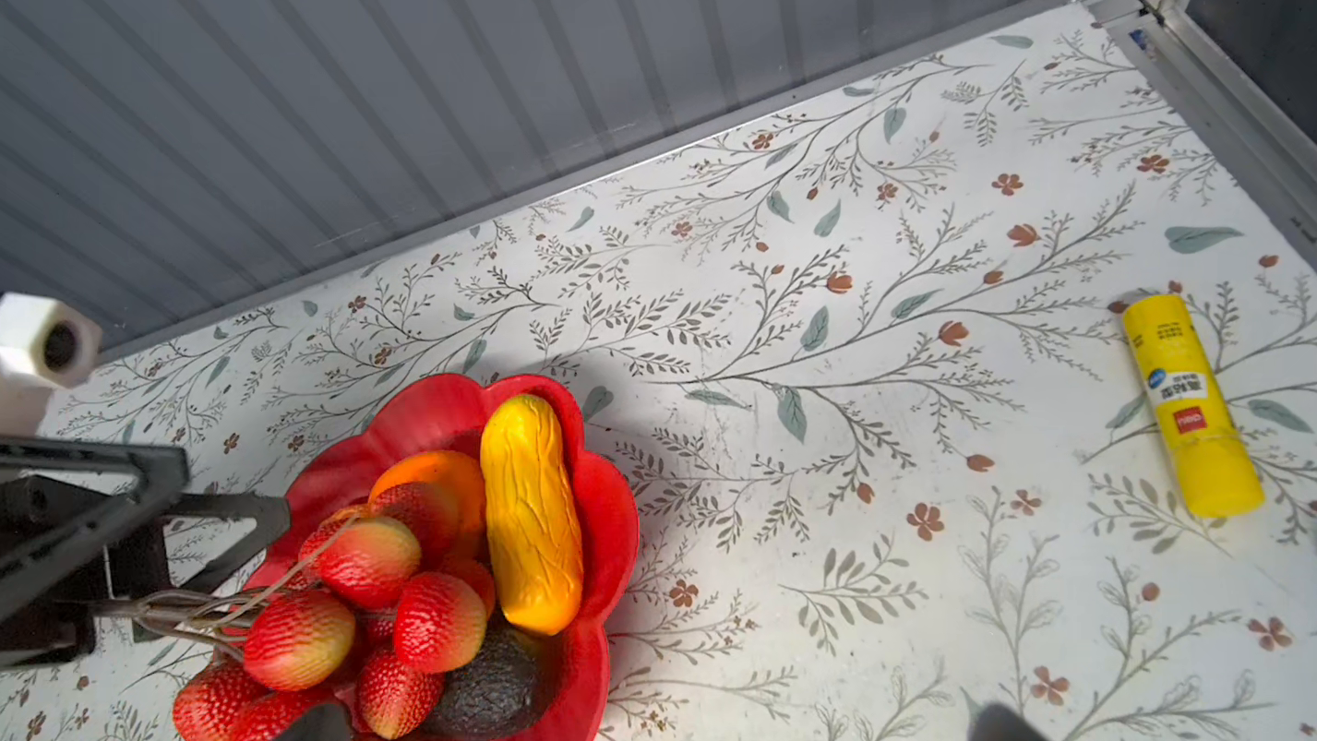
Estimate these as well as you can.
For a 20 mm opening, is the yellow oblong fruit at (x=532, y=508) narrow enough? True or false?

False

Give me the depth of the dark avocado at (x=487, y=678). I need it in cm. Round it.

Roughly 29 cm.

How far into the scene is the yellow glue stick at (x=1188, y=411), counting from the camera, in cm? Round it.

27 cm from the camera.

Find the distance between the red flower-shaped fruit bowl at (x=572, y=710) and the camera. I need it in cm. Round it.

Roughly 29 cm from the viewpoint.

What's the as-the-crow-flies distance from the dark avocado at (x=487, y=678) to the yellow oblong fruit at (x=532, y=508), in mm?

The distance is about 78 mm.

